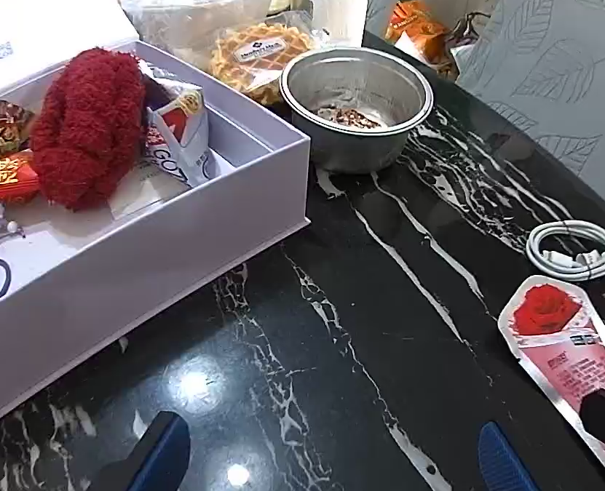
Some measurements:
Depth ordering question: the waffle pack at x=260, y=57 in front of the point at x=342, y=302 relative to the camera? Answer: no
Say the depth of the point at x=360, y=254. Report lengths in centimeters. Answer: approximately 24.5 cm
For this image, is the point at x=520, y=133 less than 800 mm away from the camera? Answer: yes
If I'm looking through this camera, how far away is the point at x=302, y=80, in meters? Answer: approximately 0.295 m
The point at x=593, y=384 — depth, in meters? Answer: approximately 0.178 m
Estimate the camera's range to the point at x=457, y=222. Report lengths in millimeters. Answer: approximately 268 mm
